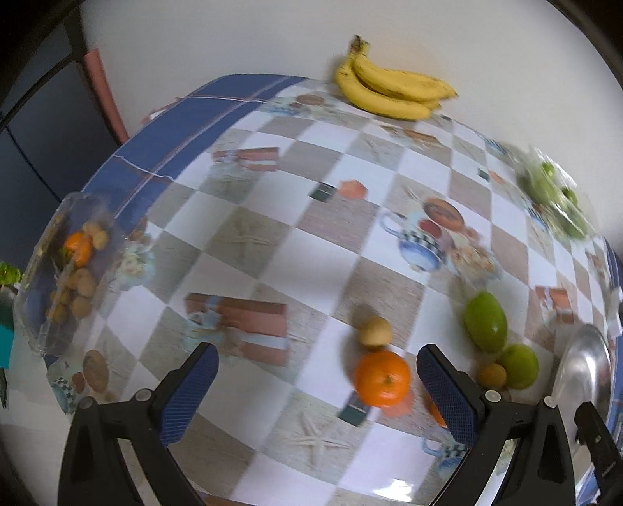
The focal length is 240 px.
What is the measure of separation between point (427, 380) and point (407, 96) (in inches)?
15.24

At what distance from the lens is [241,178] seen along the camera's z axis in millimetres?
249

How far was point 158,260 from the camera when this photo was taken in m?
0.206

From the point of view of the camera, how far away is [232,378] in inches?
6.47

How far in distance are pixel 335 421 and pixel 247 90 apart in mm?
549

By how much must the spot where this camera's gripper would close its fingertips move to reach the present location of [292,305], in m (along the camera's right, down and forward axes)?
(-0.018, -0.009, 0.059)

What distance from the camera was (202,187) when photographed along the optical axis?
24.6 centimetres

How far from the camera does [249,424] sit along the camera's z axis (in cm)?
15.0

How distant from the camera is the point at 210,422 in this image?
0.486 ft

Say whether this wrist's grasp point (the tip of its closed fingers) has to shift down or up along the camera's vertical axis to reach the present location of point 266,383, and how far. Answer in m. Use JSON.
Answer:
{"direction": "down", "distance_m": 0.047}

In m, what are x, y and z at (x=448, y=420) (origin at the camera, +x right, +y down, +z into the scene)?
(0.051, 0.056, 0.069)

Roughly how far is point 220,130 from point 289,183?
0.585 feet

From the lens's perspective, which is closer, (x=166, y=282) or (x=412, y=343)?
(x=412, y=343)

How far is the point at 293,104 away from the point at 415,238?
30.5 centimetres

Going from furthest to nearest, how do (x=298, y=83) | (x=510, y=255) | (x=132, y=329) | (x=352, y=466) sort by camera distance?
1. (x=298, y=83)
2. (x=510, y=255)
3. (x=132, y=329)
4. (x=352, y=466)

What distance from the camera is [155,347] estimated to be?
0.171m

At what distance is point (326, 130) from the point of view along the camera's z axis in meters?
0.287

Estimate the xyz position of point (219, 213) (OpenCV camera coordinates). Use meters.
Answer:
(-0.100, -0.063, 0.229)

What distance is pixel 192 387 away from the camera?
0.077m

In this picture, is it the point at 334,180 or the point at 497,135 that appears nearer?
the point at 334,180

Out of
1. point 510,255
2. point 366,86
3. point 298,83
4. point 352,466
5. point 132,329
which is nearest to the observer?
point 352,466

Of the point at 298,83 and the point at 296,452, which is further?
the point at 298,83

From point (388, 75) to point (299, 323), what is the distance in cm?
38.9

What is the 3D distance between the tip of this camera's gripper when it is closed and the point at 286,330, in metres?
0.056

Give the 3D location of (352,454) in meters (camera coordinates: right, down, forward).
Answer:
(0.028, 0.135, 0.140)

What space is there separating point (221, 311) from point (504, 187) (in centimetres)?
39.9

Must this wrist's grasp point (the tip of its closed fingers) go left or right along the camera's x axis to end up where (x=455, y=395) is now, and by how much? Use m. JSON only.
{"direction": "right", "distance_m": 0.051}
